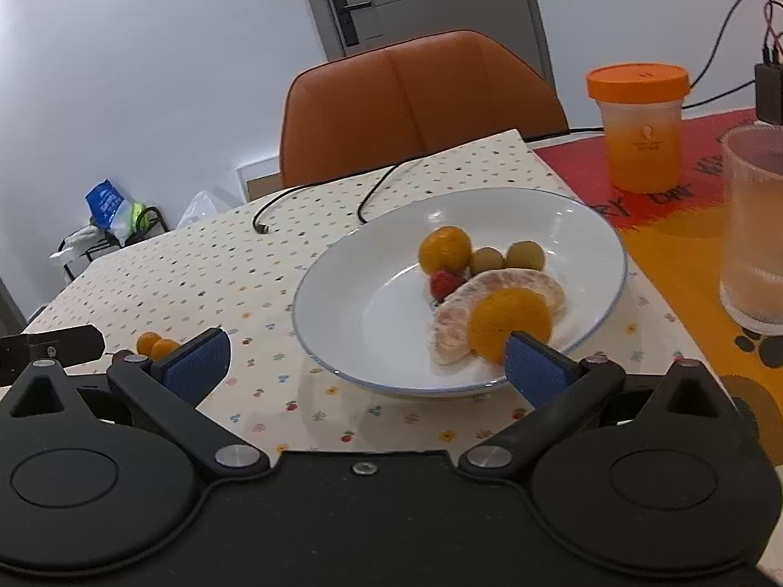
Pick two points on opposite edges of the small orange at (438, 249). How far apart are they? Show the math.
Real span ≈ 3.6 cm
Opposite edges: (418, 250), (471, 249)
Apparent span = √((471 − 418)² + (250 − 249)²) = 53 px
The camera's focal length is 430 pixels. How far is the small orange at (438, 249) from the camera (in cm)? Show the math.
Depth = focal length × real span ÷ apparent span = 430 × 3.6 ÷ 53 = 29.2 cm
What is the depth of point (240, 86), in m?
1.666
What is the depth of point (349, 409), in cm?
22.3
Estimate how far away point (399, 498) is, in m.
0.049
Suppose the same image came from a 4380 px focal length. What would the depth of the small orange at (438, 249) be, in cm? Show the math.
Depth = focal length × real span ÷ apparent span = 4380 × 3.6 ÷ 53 = 297.5 cm
